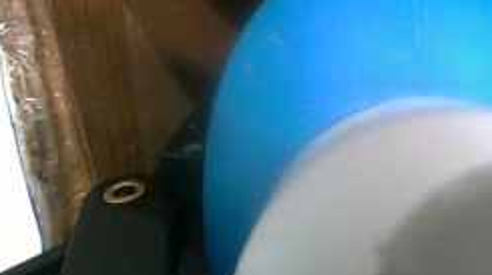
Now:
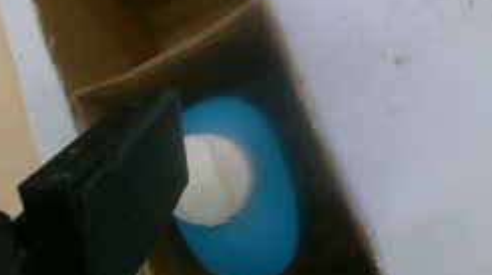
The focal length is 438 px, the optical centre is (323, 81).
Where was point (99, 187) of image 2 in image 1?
on the gripper
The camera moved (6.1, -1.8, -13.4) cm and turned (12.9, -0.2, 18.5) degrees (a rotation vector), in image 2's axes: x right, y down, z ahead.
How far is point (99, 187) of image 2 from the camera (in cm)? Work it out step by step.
Match in image 1: it moves with the camera, so can't triangulate
Depth: about 6.5 cm
